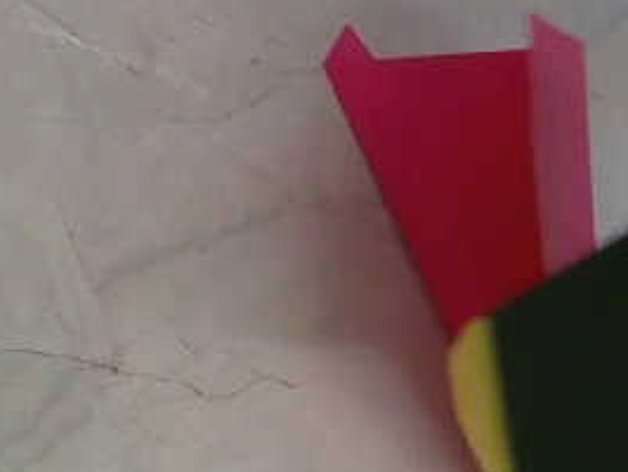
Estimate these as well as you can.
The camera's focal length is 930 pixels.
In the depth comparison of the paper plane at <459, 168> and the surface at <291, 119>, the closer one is the surface at <291, 119>.
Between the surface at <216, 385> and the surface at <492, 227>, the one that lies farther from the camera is the surface at <492, 227>.
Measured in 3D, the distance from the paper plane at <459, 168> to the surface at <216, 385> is 108 millimetres.
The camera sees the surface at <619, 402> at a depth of 164 millimetres.
